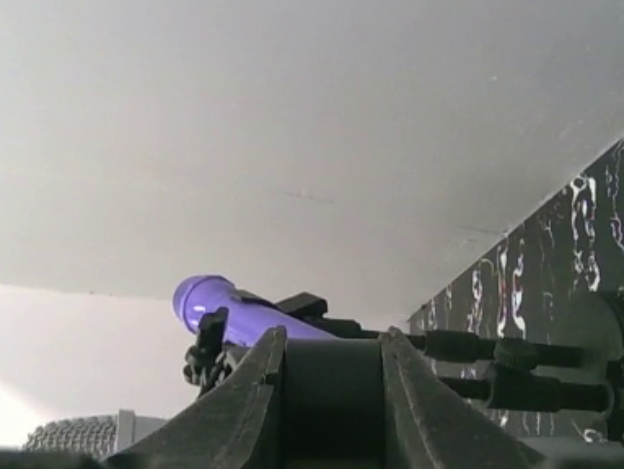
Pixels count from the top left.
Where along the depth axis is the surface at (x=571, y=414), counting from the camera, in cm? 52.6 centimetres.
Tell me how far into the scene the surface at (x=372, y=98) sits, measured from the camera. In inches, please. 19.9 inches.
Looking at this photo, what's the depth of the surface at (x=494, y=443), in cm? 7.9 centimetres.
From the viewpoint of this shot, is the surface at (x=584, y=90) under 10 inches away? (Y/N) N.
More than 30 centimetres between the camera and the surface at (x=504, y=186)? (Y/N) Y.
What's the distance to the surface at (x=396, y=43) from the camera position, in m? 0.446 metres.
